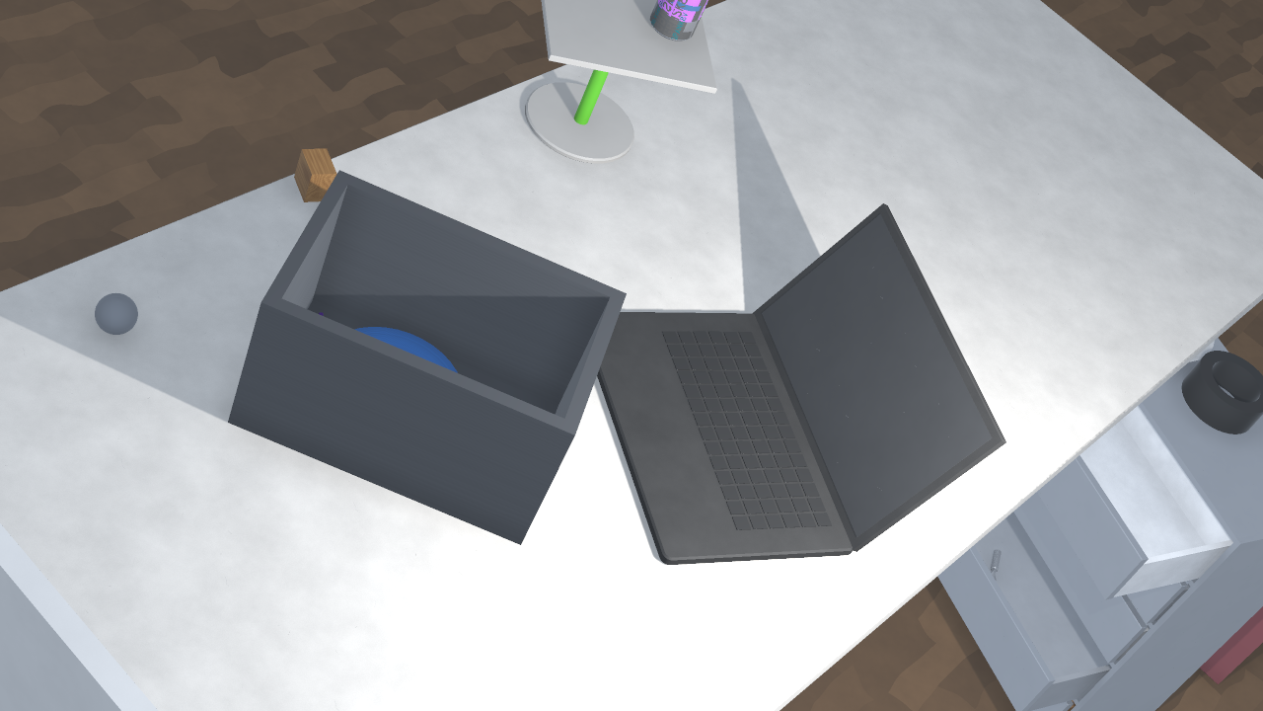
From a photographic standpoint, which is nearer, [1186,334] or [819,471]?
[819,471]

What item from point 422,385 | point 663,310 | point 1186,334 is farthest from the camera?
point 1186,334

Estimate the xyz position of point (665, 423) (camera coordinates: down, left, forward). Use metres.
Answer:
(0.070, -0.035, 1.875)

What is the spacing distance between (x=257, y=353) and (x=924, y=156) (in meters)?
1.065

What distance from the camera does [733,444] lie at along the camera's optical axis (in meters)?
1.886

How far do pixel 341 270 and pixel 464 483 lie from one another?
0.882 feet

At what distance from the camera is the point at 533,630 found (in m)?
1.661

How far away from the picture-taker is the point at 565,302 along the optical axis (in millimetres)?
1756

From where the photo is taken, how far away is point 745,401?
193.4 cm

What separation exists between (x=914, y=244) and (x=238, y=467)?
0.942 meters

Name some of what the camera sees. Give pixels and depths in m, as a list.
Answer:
- block (314, 174): 1.901 m
- laptop (797, 410): 1.949 m

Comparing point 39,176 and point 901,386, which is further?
point 39,176

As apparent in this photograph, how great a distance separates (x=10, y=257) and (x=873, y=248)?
1412 mm

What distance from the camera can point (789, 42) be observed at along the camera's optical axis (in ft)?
7.999

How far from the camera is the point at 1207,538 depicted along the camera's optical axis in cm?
250.6

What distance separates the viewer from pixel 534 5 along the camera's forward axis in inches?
140.04

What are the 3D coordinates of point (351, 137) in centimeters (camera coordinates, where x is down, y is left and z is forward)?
(-37.7, 48.4, 312.5)

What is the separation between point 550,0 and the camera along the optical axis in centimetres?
202.0
